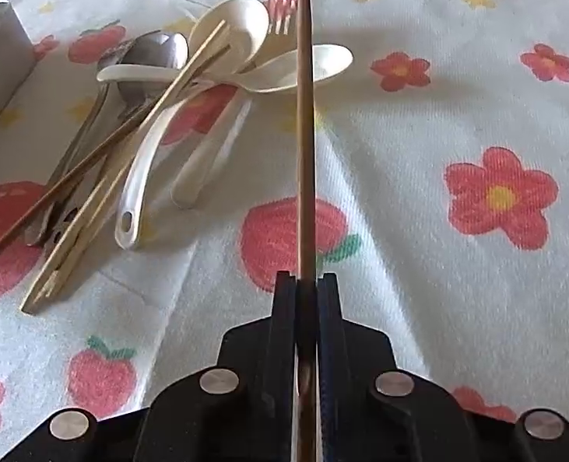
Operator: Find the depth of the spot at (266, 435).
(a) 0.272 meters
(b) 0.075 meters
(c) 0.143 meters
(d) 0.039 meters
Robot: b
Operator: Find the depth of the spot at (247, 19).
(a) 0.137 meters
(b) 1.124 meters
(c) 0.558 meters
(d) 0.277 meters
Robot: d
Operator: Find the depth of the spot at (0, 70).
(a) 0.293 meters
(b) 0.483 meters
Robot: a
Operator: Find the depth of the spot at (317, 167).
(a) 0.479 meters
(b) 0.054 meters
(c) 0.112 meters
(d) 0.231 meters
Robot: d
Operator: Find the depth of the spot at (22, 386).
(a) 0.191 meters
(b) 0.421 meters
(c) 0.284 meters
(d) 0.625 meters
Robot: a
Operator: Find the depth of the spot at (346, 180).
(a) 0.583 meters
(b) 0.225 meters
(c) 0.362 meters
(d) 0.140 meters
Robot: b
